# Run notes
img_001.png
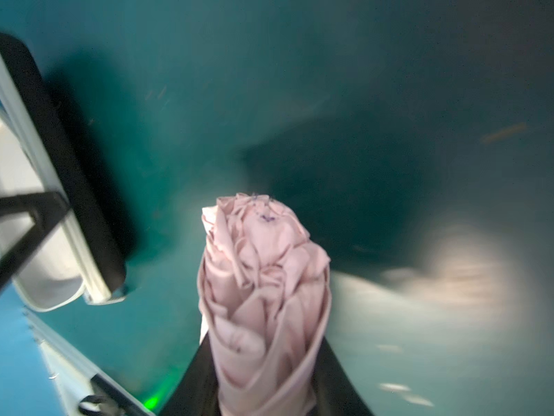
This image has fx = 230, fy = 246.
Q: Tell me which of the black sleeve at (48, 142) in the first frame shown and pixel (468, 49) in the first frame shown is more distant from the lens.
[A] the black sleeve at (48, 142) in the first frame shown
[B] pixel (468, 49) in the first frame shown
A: [A] the black sleeve at (48, 142) in the first frame shown
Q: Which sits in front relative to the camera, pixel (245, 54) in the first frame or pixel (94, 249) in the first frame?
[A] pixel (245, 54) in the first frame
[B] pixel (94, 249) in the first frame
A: [A] pixel (245, 54) in the first frame
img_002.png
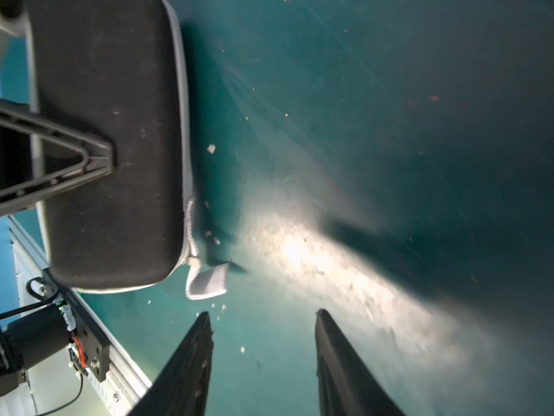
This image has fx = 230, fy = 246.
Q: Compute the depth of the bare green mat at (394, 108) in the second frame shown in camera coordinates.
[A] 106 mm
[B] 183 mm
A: [A] 106 mm
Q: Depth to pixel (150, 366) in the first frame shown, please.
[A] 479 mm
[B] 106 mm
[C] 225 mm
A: [C] 225 mm
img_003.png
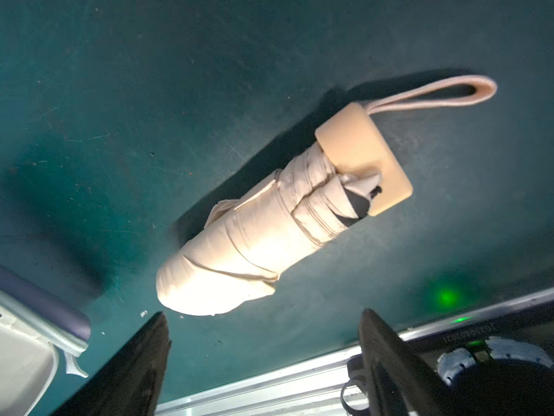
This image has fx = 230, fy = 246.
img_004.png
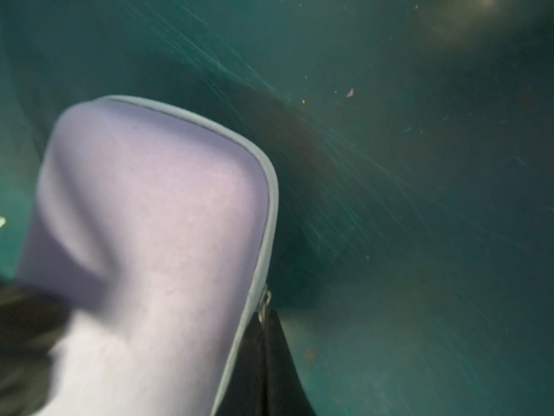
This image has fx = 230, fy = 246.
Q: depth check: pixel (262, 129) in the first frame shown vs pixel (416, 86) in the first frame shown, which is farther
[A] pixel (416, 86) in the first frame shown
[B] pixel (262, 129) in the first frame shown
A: [B] pixel (262, 129) in the first frame shown
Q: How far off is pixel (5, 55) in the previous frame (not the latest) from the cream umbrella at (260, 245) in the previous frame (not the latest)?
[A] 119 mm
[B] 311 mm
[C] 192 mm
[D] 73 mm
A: [C] 192 mm
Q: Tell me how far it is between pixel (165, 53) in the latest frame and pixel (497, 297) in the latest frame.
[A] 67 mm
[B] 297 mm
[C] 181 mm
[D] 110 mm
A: [C] 181 mm
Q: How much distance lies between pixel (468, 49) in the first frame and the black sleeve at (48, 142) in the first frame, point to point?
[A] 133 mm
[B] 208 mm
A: [B] 208 mm
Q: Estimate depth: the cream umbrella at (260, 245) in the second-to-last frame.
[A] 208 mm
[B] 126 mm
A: [B] 126 mm
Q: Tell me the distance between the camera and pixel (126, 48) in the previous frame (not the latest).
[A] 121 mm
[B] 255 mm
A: [A] 121 mm
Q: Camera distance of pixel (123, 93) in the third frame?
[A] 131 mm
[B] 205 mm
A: [A] 131 mm
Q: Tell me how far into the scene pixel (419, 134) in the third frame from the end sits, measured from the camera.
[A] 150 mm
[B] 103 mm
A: [B] 103 mm
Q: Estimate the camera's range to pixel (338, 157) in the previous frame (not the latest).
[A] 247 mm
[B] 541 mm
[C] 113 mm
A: [C] 113 mm
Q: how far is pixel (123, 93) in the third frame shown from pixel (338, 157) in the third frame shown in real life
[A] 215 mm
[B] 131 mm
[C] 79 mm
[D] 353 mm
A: [B] 131 mm
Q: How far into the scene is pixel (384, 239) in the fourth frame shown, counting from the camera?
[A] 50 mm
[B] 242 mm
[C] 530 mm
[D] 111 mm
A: [D] 111 mm
